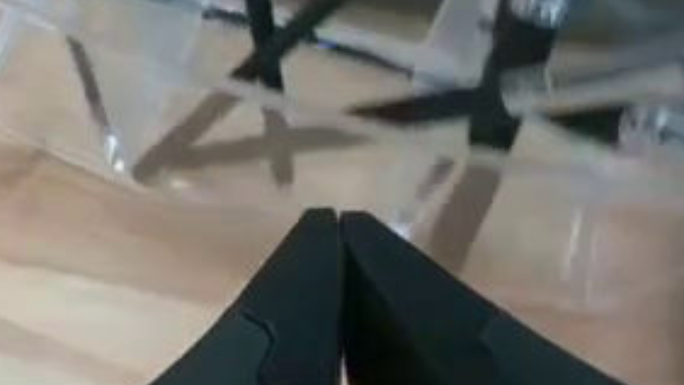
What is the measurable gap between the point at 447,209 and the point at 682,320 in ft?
0.22

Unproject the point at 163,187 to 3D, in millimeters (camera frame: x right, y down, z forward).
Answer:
(-47, -1, 203)

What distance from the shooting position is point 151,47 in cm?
20.8

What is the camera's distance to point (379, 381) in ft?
0.28

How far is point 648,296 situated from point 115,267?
0.14 m

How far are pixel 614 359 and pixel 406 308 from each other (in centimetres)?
14.4

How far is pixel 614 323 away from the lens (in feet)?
0.69

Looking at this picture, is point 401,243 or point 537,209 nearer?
point 401,243

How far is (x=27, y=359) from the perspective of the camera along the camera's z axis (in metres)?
0.18

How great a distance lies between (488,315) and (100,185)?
5.75 inches

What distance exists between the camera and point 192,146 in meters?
0.20

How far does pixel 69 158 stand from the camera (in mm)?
202

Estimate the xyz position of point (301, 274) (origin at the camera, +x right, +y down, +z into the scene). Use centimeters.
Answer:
(-0.5, 0.9, 8.5)

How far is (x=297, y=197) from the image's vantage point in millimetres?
200

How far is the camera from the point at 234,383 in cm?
6.3

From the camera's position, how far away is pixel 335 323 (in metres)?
0.08

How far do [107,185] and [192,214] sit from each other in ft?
0.08

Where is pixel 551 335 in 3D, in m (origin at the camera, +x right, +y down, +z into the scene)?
(0.051, 0.035, 0.206)

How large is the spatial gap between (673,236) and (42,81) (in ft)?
0.56
